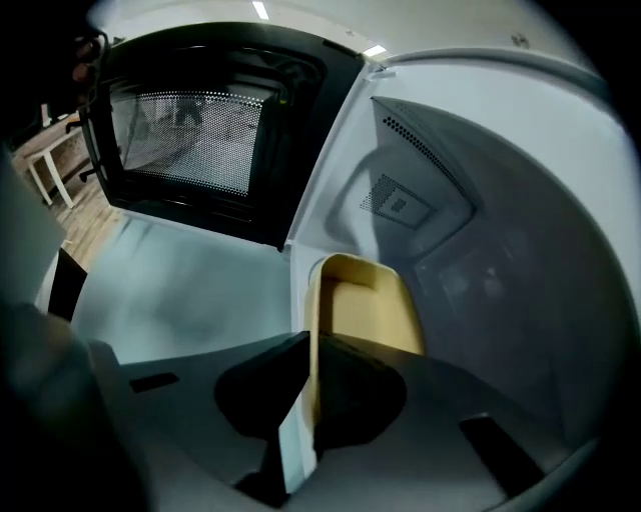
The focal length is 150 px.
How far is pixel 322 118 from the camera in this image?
0.103 metres

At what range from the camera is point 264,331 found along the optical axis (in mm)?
166

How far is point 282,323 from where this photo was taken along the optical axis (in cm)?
17.9

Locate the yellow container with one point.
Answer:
(366, 310)
